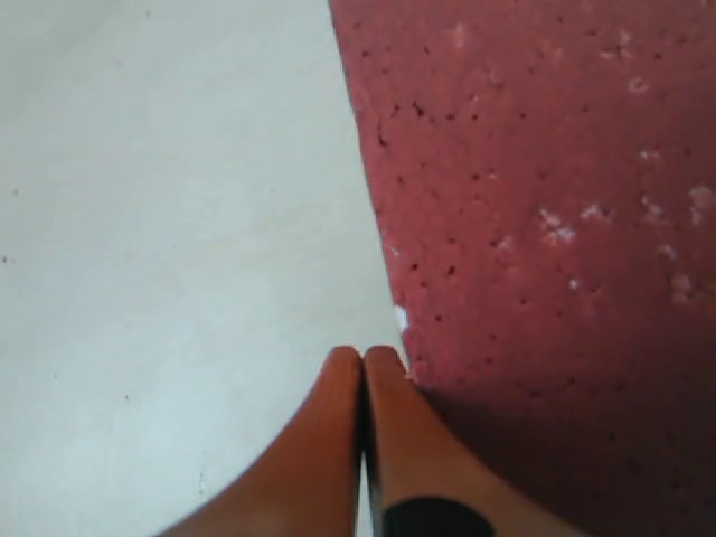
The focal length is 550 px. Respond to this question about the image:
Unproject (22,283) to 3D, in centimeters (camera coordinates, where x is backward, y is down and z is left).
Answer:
(-21.8, 1.6, 13.1)

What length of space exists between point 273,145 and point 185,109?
0.042 m

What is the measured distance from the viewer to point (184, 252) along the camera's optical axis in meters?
0.214

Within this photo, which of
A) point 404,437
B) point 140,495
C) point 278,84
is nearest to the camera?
point 404,437

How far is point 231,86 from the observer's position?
22.9 cm

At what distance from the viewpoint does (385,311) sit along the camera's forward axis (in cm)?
19.9

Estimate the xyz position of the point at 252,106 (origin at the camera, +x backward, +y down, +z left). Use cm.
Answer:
(-22.6, -5.6, 4.2)

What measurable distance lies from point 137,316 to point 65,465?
0.057 meters

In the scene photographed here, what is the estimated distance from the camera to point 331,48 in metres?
0.228

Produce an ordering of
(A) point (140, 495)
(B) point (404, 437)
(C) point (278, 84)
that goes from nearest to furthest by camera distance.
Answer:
1. (B) point (404, 437)
2. (A) point (140, 495)
3. (C) point (278, 84)

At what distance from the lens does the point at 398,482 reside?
0.225ft

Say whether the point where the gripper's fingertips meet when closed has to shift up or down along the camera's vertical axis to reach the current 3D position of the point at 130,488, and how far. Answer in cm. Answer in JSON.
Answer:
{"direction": "down", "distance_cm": 5.4}

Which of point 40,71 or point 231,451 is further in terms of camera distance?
point 40,71

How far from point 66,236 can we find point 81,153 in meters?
0.035

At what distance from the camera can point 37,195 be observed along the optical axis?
227 mm

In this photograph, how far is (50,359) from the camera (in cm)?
20.9

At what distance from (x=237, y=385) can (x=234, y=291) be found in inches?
1.35

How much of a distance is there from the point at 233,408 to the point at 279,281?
48mm

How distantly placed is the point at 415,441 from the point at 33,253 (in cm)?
19.9

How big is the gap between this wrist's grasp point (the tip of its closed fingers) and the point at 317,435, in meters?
0.039

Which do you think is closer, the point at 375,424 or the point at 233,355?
the point at 375,424

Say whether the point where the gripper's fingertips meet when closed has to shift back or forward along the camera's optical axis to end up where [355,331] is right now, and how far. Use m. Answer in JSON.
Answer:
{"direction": "forward", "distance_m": 0.079}

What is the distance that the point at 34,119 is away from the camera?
237 mm

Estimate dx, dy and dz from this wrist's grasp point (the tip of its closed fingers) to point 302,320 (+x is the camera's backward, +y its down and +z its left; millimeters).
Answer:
(-83, -4, 21)

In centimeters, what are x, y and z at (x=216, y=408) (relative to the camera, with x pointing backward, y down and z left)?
(-19.8, 5.9, 5.0)

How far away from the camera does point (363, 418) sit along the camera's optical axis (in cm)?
9.7
